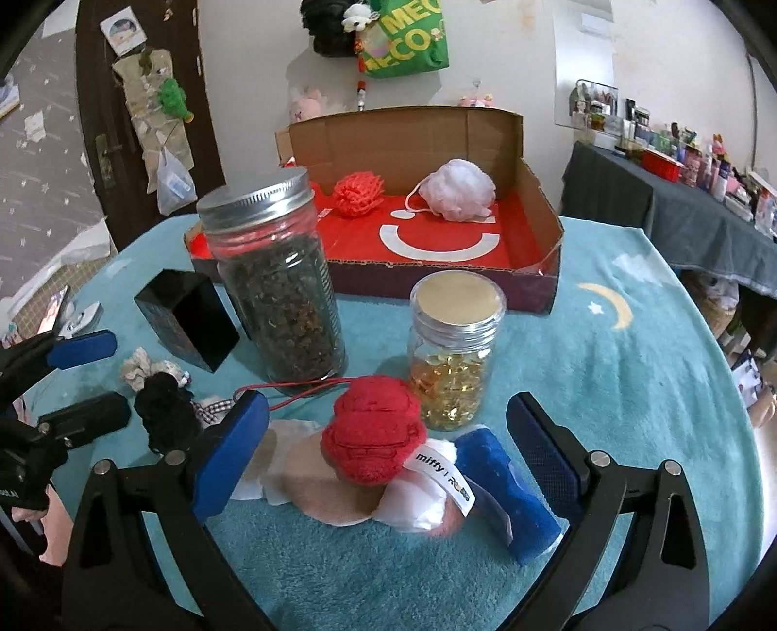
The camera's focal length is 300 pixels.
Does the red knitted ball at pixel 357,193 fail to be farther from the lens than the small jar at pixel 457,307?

no

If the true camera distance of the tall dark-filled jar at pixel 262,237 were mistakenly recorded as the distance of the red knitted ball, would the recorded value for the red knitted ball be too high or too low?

too low

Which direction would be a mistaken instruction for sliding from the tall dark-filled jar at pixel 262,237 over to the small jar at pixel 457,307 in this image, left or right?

left

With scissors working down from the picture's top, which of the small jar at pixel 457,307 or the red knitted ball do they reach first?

the red knitted ball

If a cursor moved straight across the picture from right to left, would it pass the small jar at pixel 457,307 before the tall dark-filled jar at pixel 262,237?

yes

